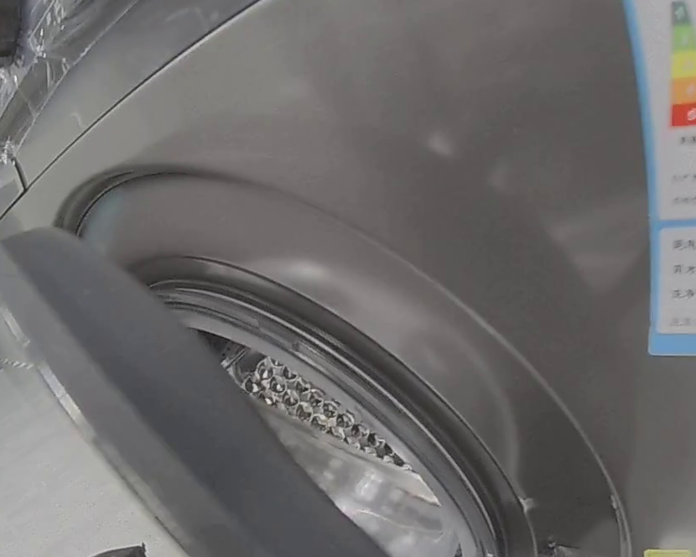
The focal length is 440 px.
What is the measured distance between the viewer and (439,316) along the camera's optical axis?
140mm

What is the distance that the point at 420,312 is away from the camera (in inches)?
5.69

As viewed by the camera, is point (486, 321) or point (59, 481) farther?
point (59, 481)

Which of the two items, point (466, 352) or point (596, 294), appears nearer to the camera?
point (596, 294)

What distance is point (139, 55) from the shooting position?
0.462ft

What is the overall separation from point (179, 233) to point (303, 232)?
0.250 feet

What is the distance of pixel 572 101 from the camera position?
0.088 metres

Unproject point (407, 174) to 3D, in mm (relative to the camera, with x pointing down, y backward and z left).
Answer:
(-29, -119, -16)

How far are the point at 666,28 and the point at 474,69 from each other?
43mm

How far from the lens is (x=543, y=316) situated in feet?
0.387

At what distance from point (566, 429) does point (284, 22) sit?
154 mm

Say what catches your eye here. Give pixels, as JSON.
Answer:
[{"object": "steel drum", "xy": [325, 428]}]

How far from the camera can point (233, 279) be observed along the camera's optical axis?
0.644 feet

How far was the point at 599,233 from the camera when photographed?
9.9 cm

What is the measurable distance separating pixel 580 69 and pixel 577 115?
1.0 cm

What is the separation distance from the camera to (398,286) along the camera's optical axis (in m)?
0.143

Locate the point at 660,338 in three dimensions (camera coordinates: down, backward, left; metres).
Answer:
(0.014, -0.101, -0.084)

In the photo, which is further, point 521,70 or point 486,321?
point 486,321
